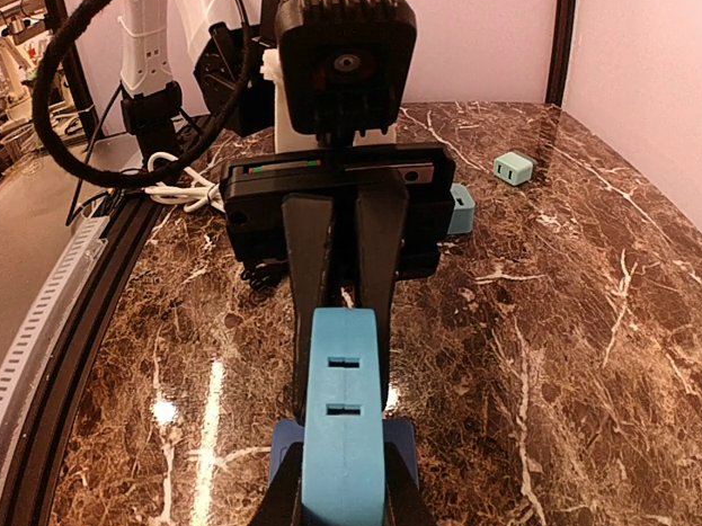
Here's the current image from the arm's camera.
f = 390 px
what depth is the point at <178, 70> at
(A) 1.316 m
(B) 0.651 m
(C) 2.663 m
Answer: (B) 0.651 m
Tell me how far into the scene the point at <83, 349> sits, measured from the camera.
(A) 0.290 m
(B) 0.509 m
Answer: (A) 0.290 m
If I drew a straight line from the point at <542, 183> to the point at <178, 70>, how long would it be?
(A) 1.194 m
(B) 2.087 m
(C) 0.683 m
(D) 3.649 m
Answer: (C) 0.683 m
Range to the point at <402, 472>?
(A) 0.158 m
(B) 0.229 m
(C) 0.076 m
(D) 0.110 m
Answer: (C) 0.076 m
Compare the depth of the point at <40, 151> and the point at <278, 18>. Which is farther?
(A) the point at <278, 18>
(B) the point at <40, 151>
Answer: (B) the point at <40, 151>
